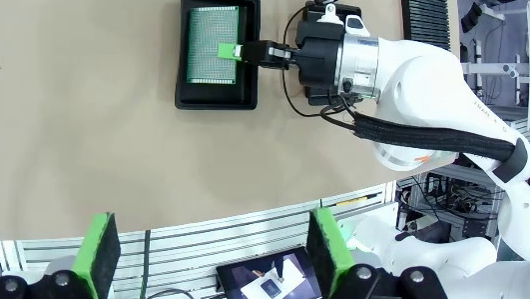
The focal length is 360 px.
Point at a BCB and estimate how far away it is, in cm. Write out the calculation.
Pixel: (211, 42)
Opposite edges: (211, 83), (214, 7)
Apparent size = √((214 - 211)² + (83 - 7)²) = 76 px
Real size ≈ 12.7 cm
Depth = focal length × real size / apparent size = 360 × 12.7 / 76 = 60.2 cm
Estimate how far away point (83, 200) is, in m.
0.534
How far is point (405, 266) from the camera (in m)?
0.724
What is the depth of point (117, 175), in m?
0.551
